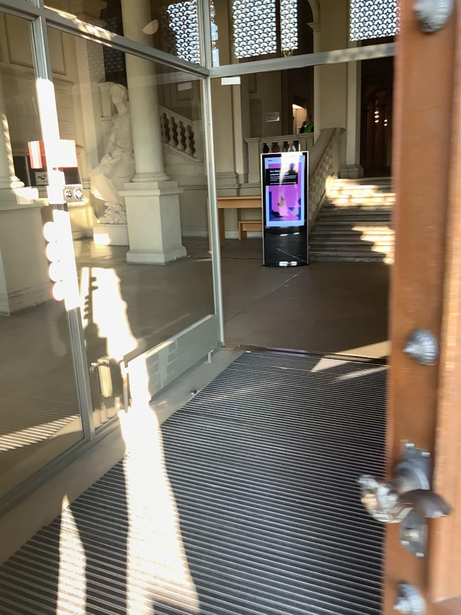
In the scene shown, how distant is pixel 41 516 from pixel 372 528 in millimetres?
1502

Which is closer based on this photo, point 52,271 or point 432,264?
point 432,264

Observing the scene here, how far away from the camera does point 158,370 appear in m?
3.62

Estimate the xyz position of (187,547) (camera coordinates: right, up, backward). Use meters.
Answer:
(-0.18, -1.04, -2.15)

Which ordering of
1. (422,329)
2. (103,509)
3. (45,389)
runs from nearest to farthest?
(422,329), (103,509), (45,389)

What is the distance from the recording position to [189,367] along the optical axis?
408 cm

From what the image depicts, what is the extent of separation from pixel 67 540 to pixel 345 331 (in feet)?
10.7

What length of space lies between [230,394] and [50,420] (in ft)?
4.03

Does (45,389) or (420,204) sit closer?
(420,204)

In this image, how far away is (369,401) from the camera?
3.45m

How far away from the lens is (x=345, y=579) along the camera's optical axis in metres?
1.95

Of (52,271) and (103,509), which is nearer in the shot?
(103,509)

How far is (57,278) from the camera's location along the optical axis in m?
2.79

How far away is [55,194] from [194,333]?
1.69 metres

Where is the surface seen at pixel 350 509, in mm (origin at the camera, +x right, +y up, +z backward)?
(555, -955, -2344)

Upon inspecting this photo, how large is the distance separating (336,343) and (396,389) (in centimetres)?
371

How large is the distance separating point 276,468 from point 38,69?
7.73 feet

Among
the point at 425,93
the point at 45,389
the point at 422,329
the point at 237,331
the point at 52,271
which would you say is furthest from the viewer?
the point at 237,331

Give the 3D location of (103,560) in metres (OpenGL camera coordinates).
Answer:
(-0.52, -1.06, -2.10)

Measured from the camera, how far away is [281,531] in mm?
2229

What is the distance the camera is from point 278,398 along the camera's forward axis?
3541 mm

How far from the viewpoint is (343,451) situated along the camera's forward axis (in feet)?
9.29

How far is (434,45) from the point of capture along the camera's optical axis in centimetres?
74
